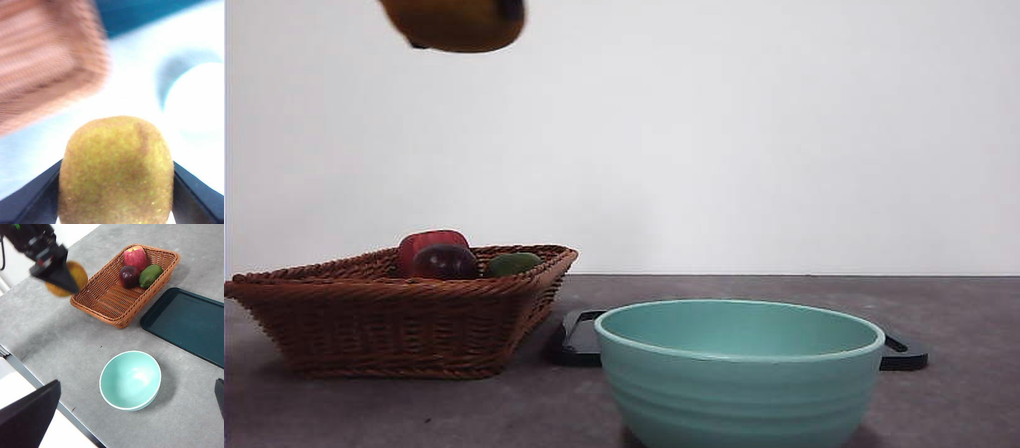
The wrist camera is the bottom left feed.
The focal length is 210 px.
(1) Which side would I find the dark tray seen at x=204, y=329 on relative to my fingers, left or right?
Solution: right
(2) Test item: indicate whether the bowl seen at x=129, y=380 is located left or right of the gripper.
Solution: left
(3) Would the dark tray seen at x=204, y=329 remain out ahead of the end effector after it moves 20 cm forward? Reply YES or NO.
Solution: YES
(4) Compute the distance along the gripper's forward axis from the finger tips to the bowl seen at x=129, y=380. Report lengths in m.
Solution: 0.275 m
